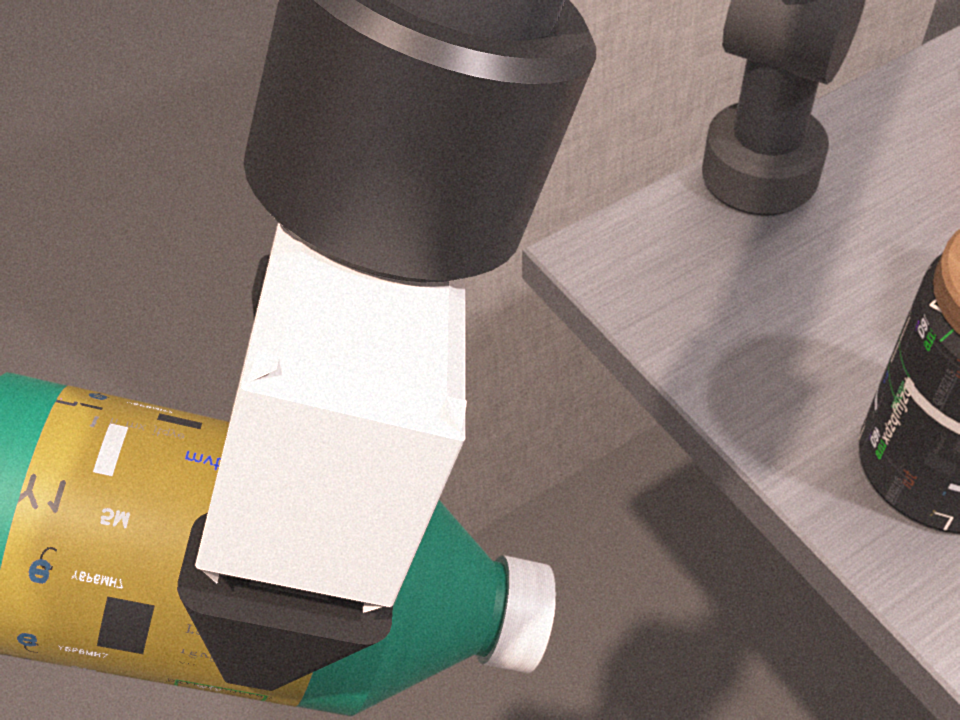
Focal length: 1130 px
how far away is the surface at (195, 599) from the camera in this shot
Give it in cm. Just the number.
21.8

What's the z-distance of the surface at (175, 403) from the camera? Give it in cm. Just the number.
160.2

Distance to the surface at (836, 59) exceeds distance to the surface at (266, 539) by how much? Give it in cm. Just the number.
37.5

